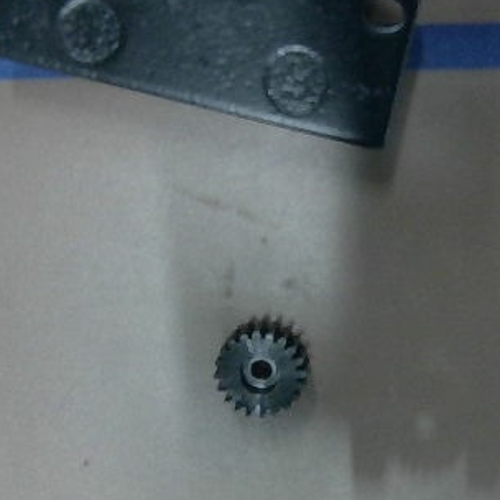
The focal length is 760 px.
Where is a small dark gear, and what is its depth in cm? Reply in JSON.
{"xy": [263, 364], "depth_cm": 18.1}
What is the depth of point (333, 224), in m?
0.181
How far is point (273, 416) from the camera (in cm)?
19.0
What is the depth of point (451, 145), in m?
0.177
